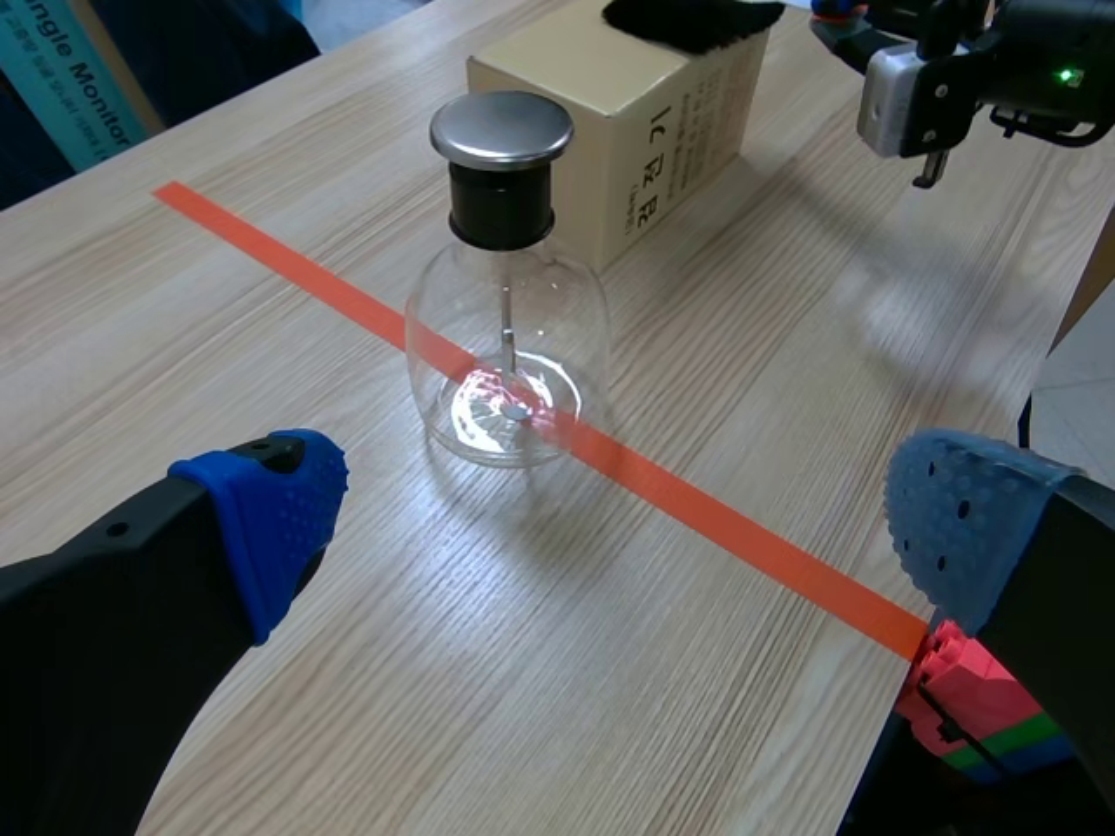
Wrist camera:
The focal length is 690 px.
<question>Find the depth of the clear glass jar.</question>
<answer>279 millimeters</answer>
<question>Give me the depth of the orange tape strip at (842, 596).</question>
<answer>294 millimeters</answer>
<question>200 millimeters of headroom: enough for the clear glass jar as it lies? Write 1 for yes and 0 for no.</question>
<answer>1</answer>
